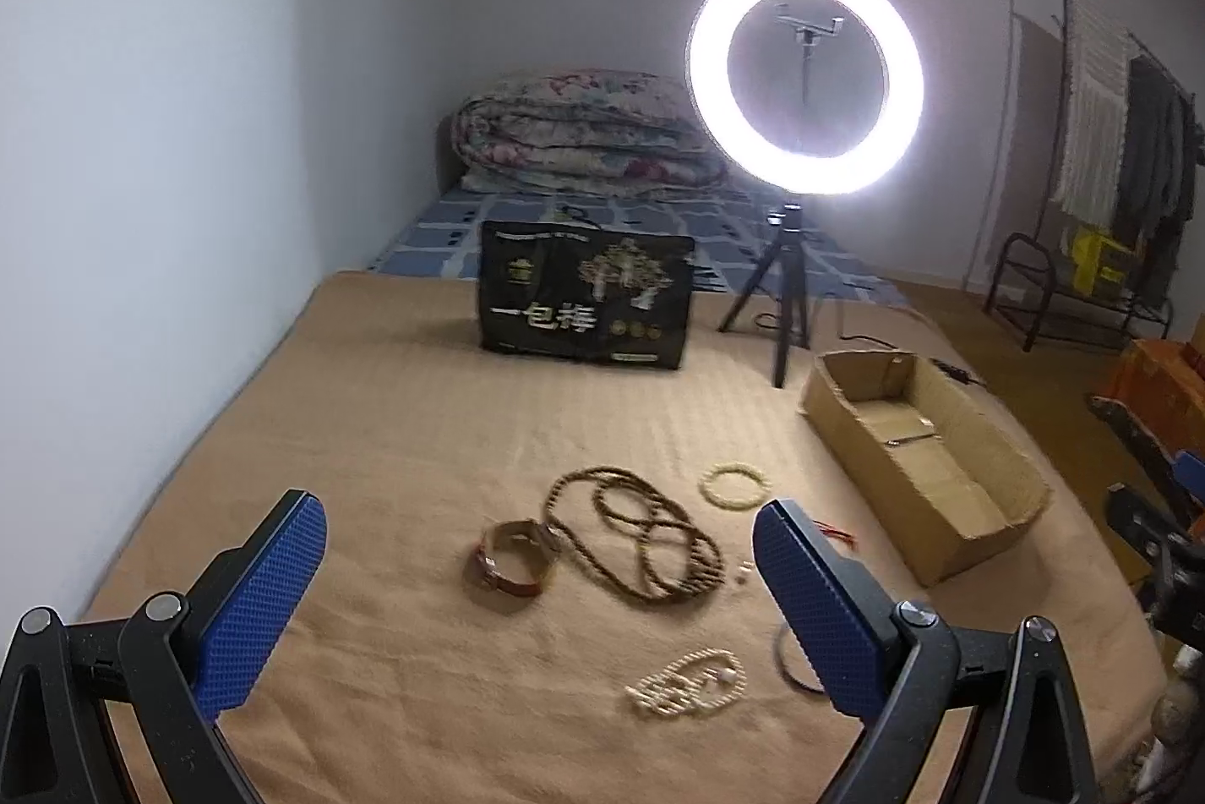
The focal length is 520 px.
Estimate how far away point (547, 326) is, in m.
0.571
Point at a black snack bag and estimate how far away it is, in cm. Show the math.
Position in the image: (572, 292)
Opposite edges: (479, 282), (689, 304)
Apparent size = √((689 - 479)² + (304 - 282)²) = 211 px
Real size ≈ 23.0 cm
Distance = focal length · real size / apparent size = 520 · 23.0 / 211 = 56.7 cm
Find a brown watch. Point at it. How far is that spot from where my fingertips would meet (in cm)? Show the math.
Where the fingertips would meet: at (533, 487), depth ≈ 13.1 cm
Brown watch: at (530, 540), depth ≈ 36.3 cm
Ahead = object depth - fingertip depth = 36.3 - 13.1 = 23.2 cm
Right of the fingertips ≈ -0.3 cm
Down from the fingertips ≈ 10.3 cm
Distance = √(ahead² + right² + down²) = √(23.2² + (-0.3)² + 10.3²) = 25.4 cm
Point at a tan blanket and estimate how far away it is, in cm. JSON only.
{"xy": [417, 704], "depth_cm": 25.0}
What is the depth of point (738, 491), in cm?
40.6
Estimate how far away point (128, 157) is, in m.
0.312
